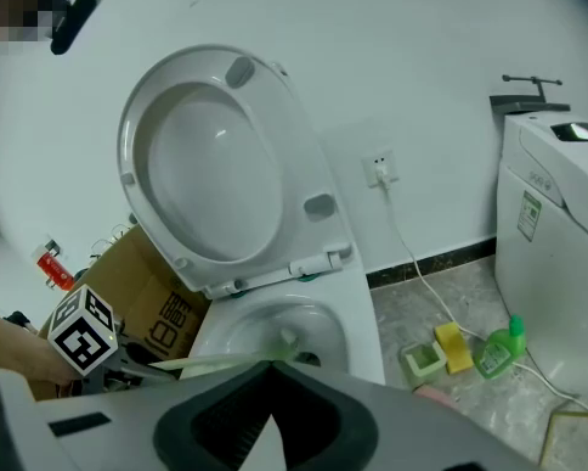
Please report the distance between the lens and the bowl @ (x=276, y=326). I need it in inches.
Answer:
Approx. 14.7 inches.
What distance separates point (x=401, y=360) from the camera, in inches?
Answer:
Approx. 15.6 inches.
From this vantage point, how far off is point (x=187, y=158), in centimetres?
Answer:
Approx. 25.7 centimetres.
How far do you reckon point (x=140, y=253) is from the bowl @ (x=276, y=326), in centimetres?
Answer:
Approx. 37.4 centimetres.
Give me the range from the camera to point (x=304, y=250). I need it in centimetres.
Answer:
Approx. 29.3 centimetres.
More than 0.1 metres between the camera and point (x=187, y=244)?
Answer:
Yes.
